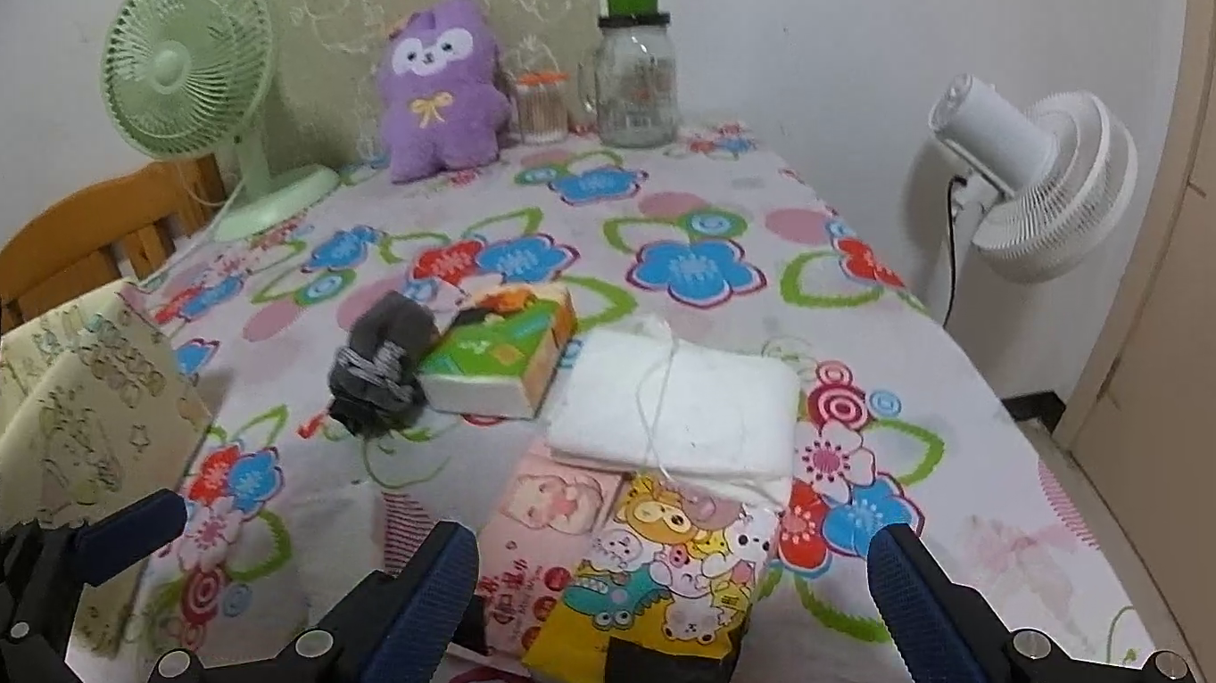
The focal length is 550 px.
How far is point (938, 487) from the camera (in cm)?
19.3
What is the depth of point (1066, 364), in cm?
104.4
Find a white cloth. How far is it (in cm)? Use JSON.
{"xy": [703, 415], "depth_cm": 19.3}
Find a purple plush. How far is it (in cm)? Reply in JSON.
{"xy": [445, 113], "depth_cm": 46.5}
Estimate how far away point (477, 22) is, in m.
0.478
